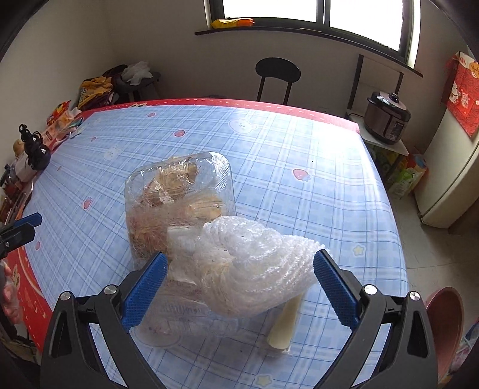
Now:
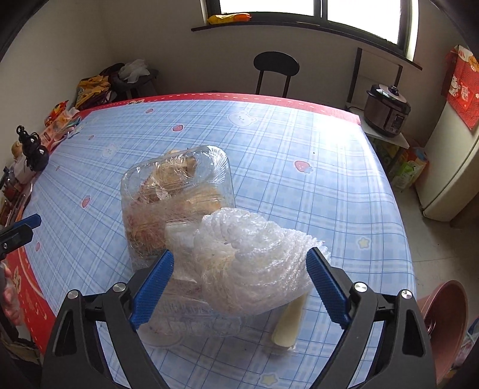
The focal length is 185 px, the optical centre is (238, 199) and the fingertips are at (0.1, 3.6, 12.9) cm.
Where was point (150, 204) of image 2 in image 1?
[153, 207]
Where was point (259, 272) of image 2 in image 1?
[254, 279]
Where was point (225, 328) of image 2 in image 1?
[222, 329]
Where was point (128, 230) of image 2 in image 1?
[131, 232]
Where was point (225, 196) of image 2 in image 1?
[226, 202]
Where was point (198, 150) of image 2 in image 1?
[200, 156]
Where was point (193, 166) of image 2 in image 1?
[196, 172]
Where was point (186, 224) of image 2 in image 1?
[187, 229]
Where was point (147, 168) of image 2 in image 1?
[151, 172]
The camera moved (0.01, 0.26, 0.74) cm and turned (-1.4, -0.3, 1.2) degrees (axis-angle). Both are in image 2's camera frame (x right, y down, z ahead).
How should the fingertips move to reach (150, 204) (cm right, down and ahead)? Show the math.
Match in image 1: (153, 207)
Lens distortion: small
With the camera's turn undone = (153, 207) rotated by (1.4, 0.3, -1.2) degrees = (154, 204)
Parallax in x = 154 - 150 = 4 px, too small to triangulate
Estimated depth ≈ 13.7 cm
Right of the camera ≈ -7.1 cm
Down from the camera ≈ 0.4 cm
Offset = (right, down, depth) - fingertips = (-7.1, 0.4, 13.7) - (0.1, 3.6, 12.9) = (-7.2, -3.2, 0.8) cm
Between the fingers? no
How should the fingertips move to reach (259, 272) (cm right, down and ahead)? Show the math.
Match in image 1: (254, 279)
Lens distortion: small
With the camera's turn undone = (254, 279) rotated by (1.4, 0.3, -1.2) degrees = (256, 273)
Parallax in x = 256 - 259 = -3 px, too small to triangulate
Estimated depth ≈ 9.0 cm
Right of the camera ≈ 1.1 cm
Down from the camera ≈ 3.8 cm
Offset = (right, down, depth) - fingertips = (1.1, 3.8, 9.0) - (0.1, 3.6, 12.9) = (1.0, 0.2, -3.9) cm
Between the fingers? maybe
